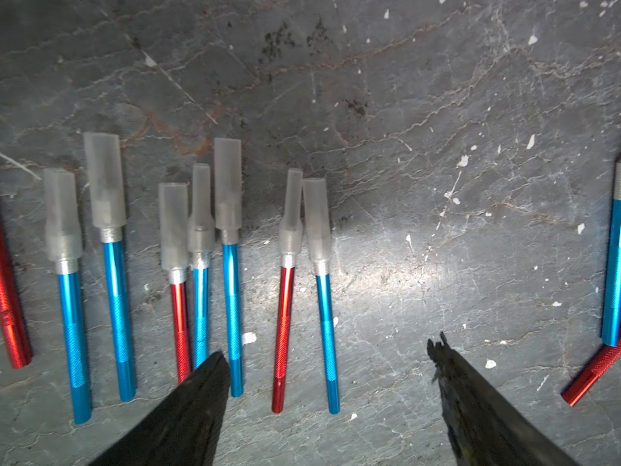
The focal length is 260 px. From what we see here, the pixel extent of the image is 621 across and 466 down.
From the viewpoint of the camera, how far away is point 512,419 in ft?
0.212

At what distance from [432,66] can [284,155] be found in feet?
0.266

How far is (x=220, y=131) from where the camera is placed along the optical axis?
0.128m

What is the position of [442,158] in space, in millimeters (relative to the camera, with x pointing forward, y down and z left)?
(129, -36, -69)

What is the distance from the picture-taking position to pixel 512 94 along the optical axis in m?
0.119

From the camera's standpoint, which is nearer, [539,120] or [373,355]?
[539,120]

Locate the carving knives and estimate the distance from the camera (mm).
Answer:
[231,306], 147 mm

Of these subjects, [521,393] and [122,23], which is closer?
[122,23]

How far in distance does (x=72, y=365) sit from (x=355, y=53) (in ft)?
0.698

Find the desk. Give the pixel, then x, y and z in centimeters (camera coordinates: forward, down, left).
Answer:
[405, 100], at (12.2, -6.0, -4.7)

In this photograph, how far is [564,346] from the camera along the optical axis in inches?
6.37

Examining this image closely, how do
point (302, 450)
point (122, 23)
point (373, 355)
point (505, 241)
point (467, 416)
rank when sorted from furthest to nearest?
point (302, 450)
point (373, 355)
point (505, 241)
point (122, 23)
point (467, 416)

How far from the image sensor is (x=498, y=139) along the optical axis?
0.411ft

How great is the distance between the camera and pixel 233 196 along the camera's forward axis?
0.129 meters

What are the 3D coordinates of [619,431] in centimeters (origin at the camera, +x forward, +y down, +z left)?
(18.4, 14.3, -23.7)

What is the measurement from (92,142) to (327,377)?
0.165 m

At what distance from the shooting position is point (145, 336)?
0.531ft

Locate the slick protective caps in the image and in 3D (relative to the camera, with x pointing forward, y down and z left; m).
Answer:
[227,181], at (0.126, -0.023, 0.038)

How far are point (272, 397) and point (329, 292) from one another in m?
0.081

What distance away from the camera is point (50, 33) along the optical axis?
11.9 cm
